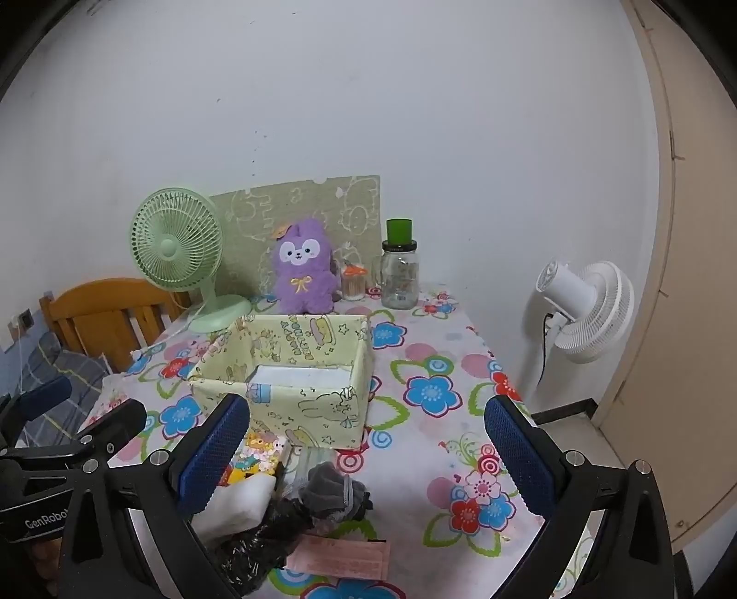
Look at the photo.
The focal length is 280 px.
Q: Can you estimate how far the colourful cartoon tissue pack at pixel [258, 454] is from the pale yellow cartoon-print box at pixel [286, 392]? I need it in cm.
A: It's about 8.7 centimeters.
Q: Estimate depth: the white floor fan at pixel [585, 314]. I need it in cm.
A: It's about 55.0 centimeters away.
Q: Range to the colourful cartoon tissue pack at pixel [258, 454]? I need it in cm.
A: The depth is 26.3 centimeters.
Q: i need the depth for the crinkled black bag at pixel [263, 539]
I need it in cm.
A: Roughly 16.2 centimeters from the viewpoint.
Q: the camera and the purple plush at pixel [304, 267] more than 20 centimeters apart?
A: yes
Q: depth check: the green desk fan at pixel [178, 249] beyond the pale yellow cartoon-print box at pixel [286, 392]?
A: yes
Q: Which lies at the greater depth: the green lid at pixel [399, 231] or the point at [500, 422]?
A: I'd go with the green lid at pixel [399, 231].
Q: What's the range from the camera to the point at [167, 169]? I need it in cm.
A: Approximately 54.0 centimeters.
